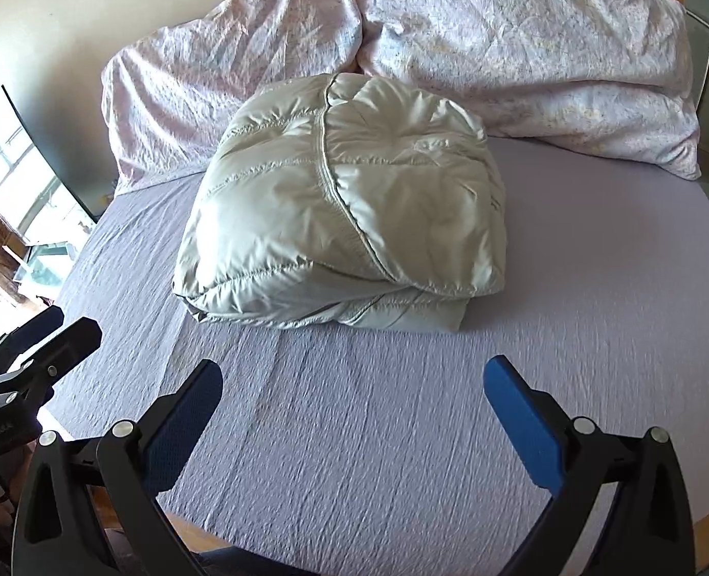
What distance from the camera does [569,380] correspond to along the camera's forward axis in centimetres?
21.0

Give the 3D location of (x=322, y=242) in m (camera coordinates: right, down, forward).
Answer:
(-0.020, -0.029, 0.197)

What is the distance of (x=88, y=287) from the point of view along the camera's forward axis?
0.388 m

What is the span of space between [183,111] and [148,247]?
0.795ft

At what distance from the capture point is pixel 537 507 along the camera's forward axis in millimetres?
164

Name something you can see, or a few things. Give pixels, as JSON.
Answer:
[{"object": "dark screen", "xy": [42, 157]}]

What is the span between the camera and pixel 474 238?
20.0 cm

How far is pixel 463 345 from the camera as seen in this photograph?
0.250 meters

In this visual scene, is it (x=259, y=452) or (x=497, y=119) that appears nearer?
(x=259, y=452)

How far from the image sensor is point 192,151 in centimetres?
46.7

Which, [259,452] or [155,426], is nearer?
[155,426]

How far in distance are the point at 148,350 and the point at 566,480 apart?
1.256 feet

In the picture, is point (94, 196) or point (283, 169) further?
point (94, 196)

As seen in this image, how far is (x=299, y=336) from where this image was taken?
28.3 centimetres

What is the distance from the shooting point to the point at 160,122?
0.430 m

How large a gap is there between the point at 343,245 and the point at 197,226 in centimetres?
14.8

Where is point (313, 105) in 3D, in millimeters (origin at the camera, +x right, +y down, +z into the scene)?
(-41, -184, 278)

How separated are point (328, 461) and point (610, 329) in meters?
0.275
